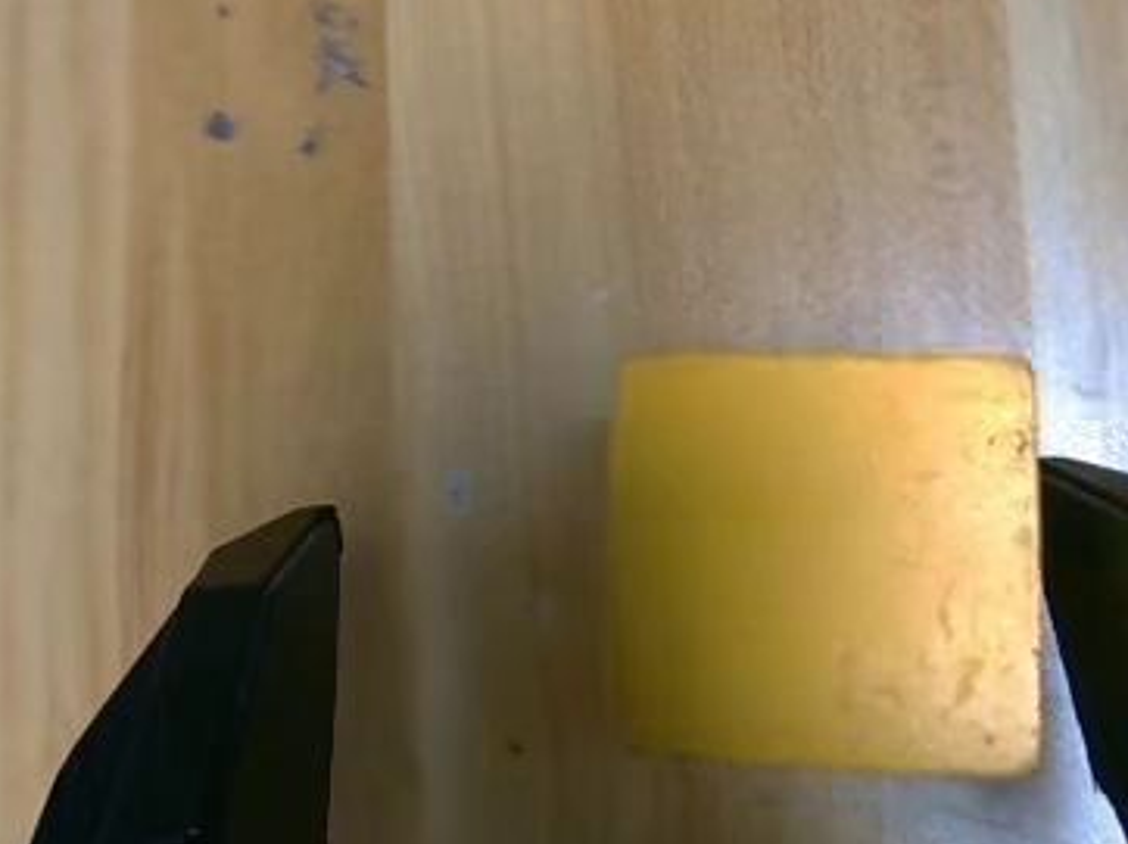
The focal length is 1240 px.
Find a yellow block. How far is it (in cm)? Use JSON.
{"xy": [827, 562], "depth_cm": 11.2}
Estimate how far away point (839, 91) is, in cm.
15.5
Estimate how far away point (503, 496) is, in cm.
15.8
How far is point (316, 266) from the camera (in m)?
0.166
